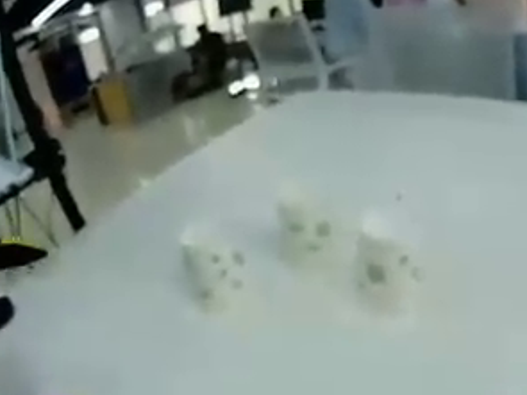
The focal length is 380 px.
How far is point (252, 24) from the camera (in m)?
1.927
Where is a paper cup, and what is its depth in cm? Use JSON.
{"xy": [388, 265], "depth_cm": 31.9}
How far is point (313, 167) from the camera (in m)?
0.651
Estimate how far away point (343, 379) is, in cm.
29.8
